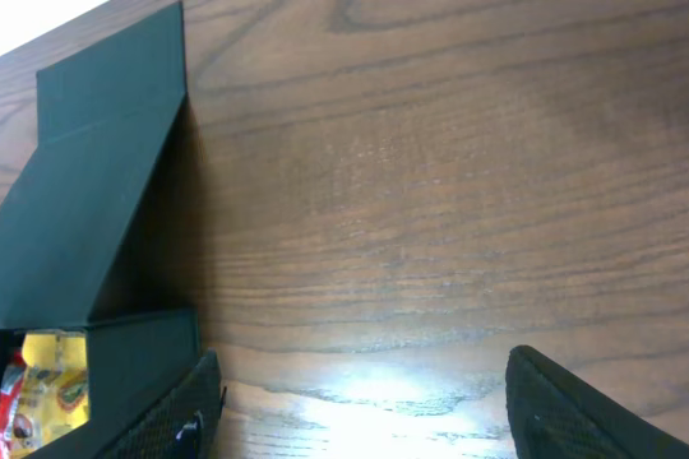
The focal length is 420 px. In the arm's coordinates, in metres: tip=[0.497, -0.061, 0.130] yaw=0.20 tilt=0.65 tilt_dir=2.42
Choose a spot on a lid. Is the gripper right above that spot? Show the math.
Lid: at (27, 282)
Where the gripper would land: (468, 311)
Offset right in the picture ~ -0.281 m
Offset up in the picture ~ 0.011 m
Picture right, in the arm's axes = (cos(yaw), sin(yaw)) = (cos(0.20), sin(0.20)) = (0.980, 0.199)
Picture up, in the arm's axes = (-sin(yaw), cos(yaw)) = (-0.199, 0.980)
Move = offset right * picture right + offset up * picture up = -0.281 * (0.980, 0.199) + 0.011 * (-0.199, 0.980) = (-0.278, -0.045) m
Target = tip + move = (0.497, -0.061) + (-0.278, -0.045) = (0.219, -0.106) m
Distance to move = sqrt((-0.278)**2 + (-0.045)**2) = 0.282 m
Lined up (within 0.02 m)? 0.282 >= 0.02, so no
